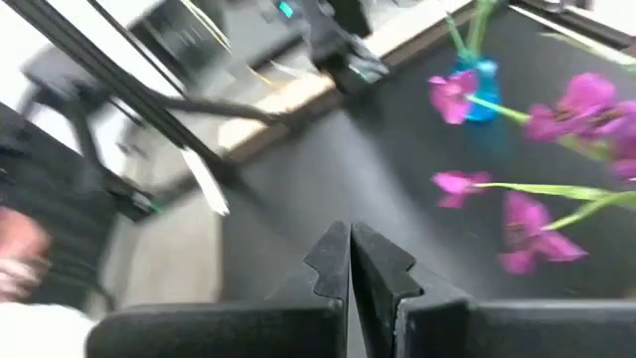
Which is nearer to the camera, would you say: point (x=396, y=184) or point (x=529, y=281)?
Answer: Point (x=529, y=281) is closest.
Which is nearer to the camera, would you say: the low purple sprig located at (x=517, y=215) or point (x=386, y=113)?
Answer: The low purple sprig located at (x=517, y=215) is closest.
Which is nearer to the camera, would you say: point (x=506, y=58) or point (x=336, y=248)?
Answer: Point (x=336, y=248) is closest.
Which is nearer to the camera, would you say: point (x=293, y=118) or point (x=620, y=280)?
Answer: Point (x=620, y=280) is closest.
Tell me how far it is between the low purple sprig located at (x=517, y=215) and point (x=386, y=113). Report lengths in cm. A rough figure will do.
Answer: Roughly 28 cm in a straight line.
